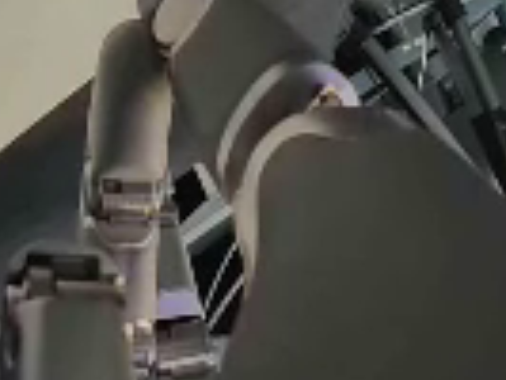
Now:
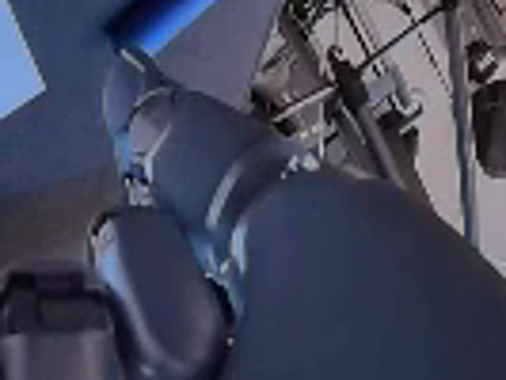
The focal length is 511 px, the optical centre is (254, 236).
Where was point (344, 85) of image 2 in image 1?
[441, 0]
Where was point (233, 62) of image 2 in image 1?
out of view
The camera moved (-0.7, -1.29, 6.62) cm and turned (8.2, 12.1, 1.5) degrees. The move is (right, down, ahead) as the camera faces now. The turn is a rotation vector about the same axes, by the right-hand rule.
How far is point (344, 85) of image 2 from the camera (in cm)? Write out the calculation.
Same point in image 1: (441, 0)
Lens distortion: too large to triangulate
Depth by eye ≈ 68.1 cm
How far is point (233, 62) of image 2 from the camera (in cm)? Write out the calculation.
Same point in image 1: out of view, so can't triangulate
Depth by eye ≈ 32.6 cm
